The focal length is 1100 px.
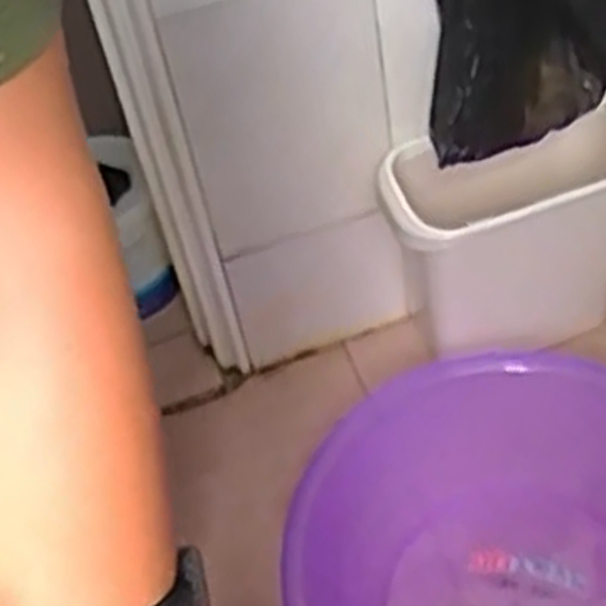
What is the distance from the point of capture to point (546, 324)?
3.979ft

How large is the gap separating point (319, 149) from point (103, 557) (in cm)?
84.9

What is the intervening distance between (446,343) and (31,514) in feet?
3.073

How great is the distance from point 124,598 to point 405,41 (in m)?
0.797

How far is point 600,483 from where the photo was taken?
1121 mm

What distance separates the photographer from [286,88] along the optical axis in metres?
1.071

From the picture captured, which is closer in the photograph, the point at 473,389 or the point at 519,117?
the point at 519,117

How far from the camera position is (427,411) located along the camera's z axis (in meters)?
1.225

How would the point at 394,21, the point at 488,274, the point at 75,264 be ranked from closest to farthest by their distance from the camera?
the point at 75,264 < the point at 394,21 < the point at 488,274

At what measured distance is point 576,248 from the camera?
116.7cm

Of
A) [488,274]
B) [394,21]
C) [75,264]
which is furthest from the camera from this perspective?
[488,274]

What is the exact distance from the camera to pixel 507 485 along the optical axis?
1173 millimetres

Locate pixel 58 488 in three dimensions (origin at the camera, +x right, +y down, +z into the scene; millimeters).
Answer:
(-63, 48, 304)

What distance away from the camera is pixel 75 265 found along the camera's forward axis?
0.304 m

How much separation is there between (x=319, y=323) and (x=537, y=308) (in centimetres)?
25.3

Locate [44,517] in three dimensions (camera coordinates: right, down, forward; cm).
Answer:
(-6.7, 5.5, 30.5)

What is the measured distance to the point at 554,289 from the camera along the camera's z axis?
3.899 ft

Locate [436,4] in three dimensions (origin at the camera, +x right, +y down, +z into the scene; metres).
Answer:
(0.123, -0.277, 0.999)

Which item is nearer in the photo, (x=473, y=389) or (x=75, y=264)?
(x=75, y=264)

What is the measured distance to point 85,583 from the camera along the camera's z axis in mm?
314

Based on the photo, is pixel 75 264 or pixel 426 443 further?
pixel 426 443

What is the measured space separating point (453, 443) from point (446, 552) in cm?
11.5

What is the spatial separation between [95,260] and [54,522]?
0.228ft
